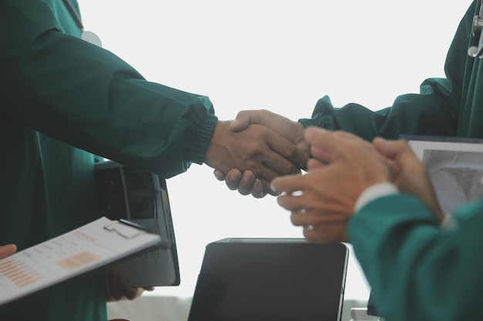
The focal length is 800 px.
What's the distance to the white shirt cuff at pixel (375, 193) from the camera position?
1.08 m
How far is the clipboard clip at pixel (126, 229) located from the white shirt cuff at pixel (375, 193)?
0.48 m
